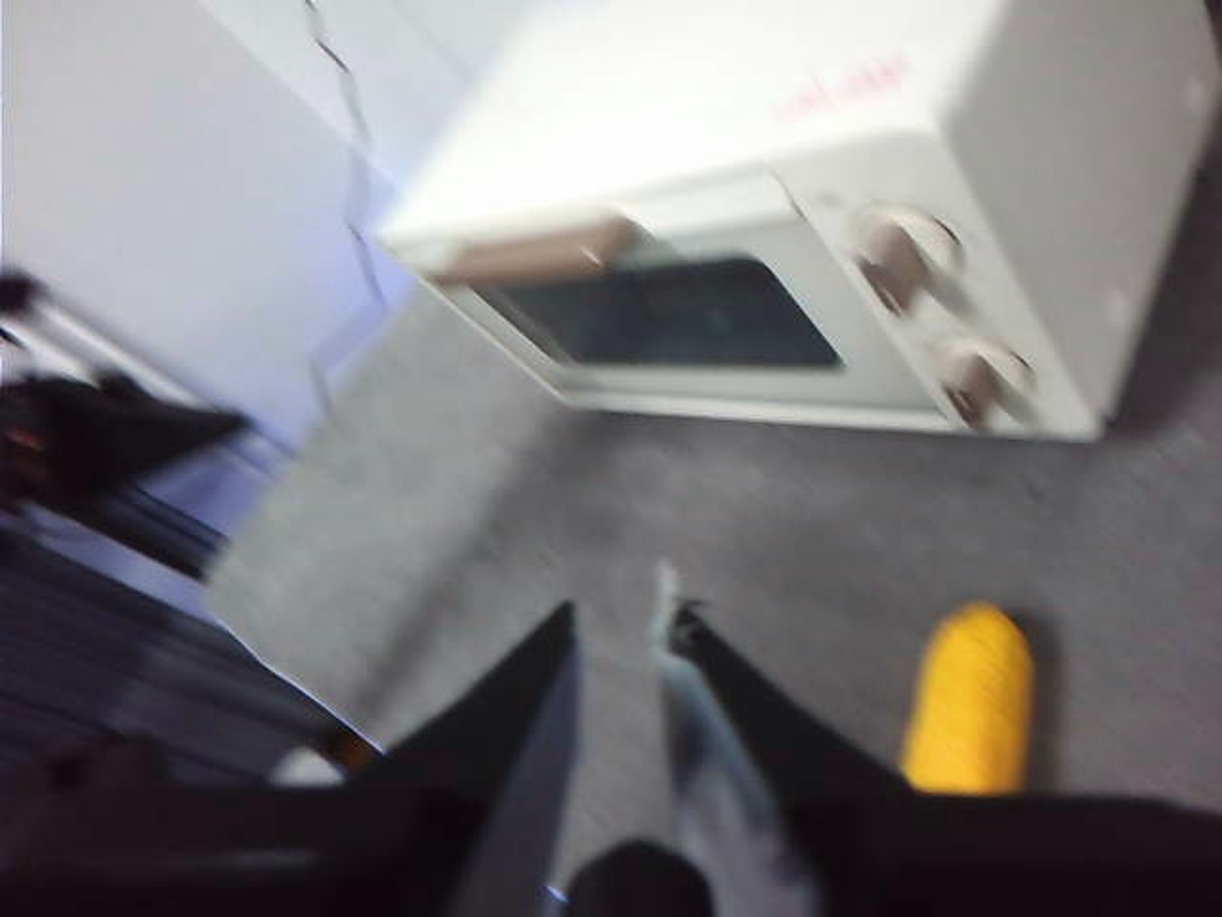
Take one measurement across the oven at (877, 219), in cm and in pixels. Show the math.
Real span ≈ 40.2 cm
Edges: (384, 219), (1177, 219)
Apparent span = 1177 - 384 = 793 px
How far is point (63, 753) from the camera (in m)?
0.472
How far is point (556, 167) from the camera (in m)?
0.396
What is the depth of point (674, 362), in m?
0.476
